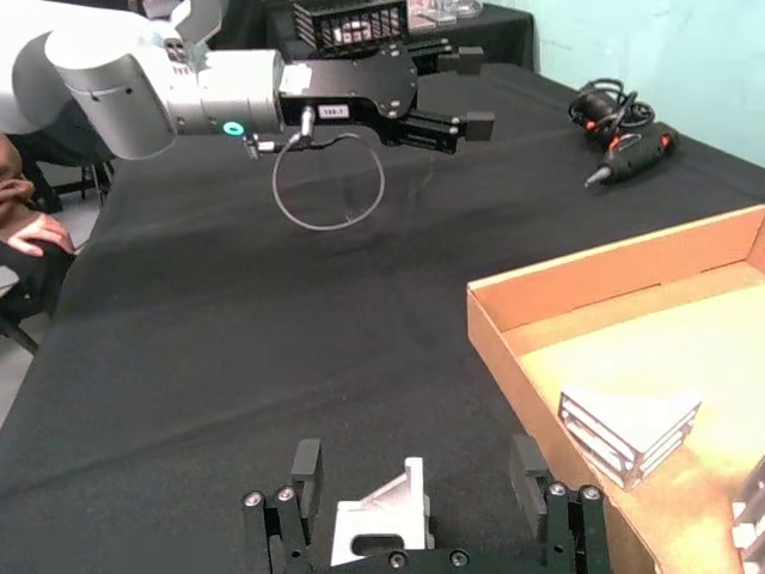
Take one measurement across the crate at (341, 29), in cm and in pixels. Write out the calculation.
Real size ≈ 27.0 cm
Edges: (295, 28), (407, 28)
Size in the image = 407 − 295 = 112 px
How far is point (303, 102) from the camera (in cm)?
32.5
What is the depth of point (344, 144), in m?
0.550
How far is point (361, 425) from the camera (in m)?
0.246
